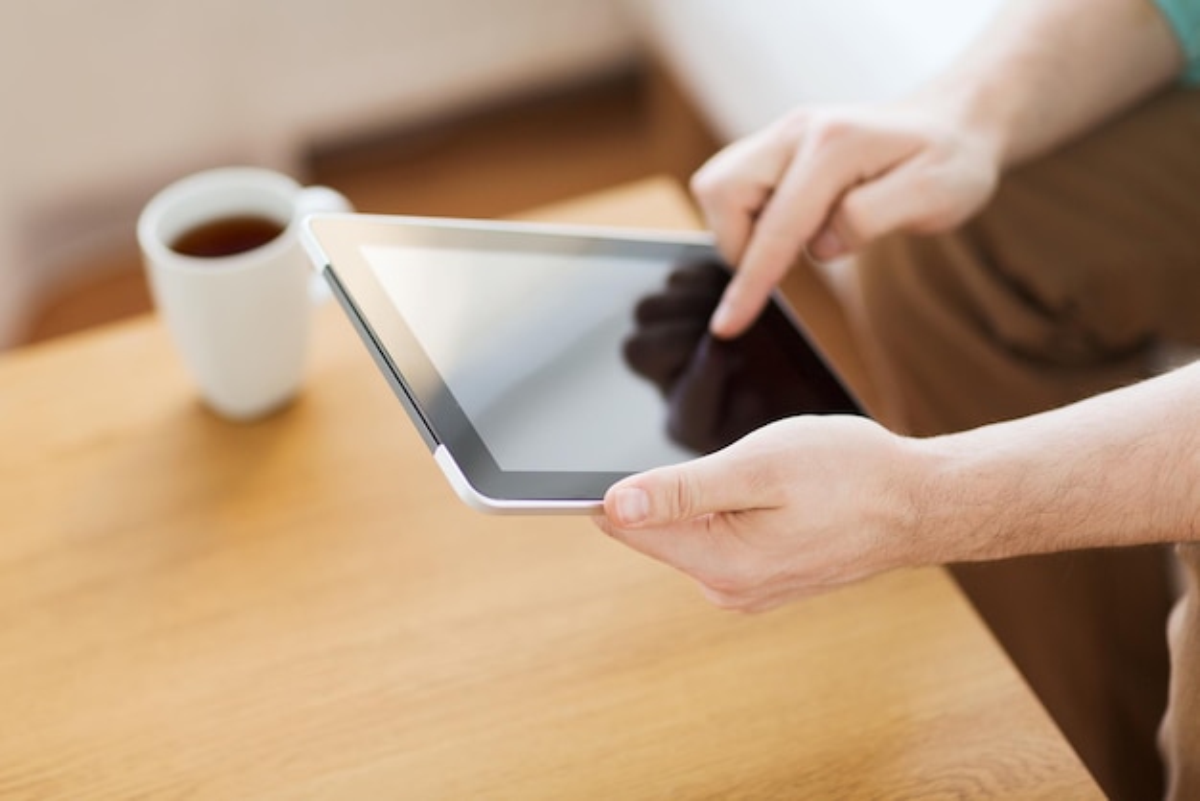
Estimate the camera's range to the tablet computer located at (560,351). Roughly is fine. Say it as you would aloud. eighty centimetres
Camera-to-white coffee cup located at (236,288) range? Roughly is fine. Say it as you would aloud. eighty-three centimetres
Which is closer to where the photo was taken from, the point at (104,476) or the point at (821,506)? the point at (821,506)
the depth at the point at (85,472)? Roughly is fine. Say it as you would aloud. eighty-six centimetres
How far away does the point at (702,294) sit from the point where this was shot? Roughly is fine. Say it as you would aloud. eighty-five centimetres
